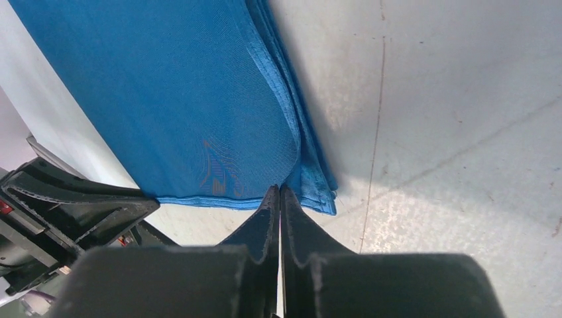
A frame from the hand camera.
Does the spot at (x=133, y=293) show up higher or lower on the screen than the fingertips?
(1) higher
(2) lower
(2)
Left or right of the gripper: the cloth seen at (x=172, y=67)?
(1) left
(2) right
(1)
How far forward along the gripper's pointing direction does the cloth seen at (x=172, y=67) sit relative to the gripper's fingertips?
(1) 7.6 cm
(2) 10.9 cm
(1)
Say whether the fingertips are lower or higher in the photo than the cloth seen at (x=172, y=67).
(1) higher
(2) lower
(2)
